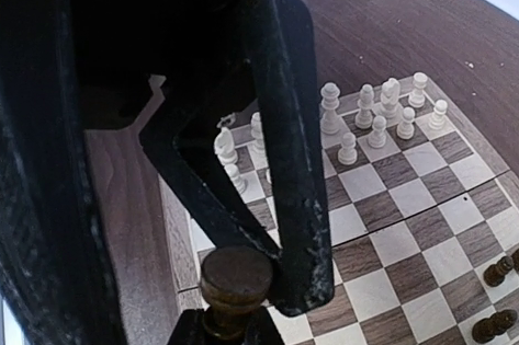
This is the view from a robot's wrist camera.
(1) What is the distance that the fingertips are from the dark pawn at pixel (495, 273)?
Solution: About 210 mm.
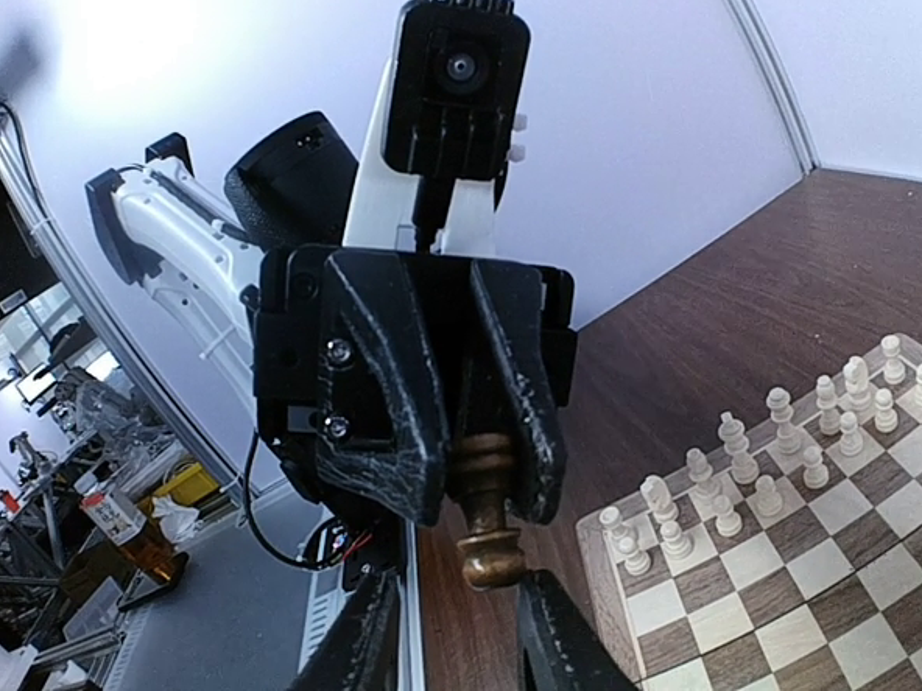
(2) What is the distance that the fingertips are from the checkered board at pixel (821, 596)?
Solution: About 233 mm.
